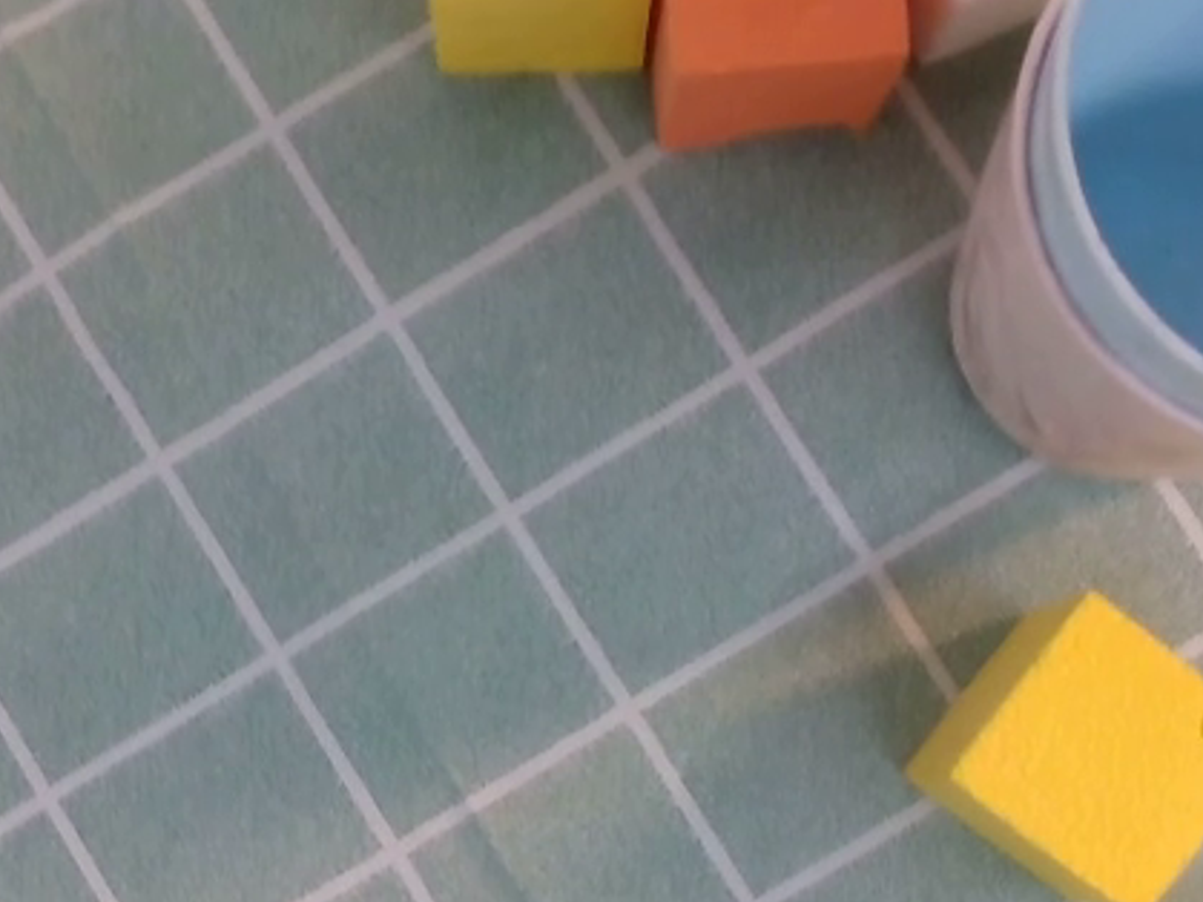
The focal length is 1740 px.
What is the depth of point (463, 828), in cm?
30.8
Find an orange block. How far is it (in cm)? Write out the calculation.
Location: (773, 38)
Edge pixels: (656, 50), (908, 50)
Span in the image = 908 - 656 = 252 px
True span ≈ 4.0 cm
Distance from the camera = focal length * true span / span in the image = 1740 * 4.0 / 252 = 27.6 cm
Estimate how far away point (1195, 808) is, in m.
0.264
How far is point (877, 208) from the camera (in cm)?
31.6
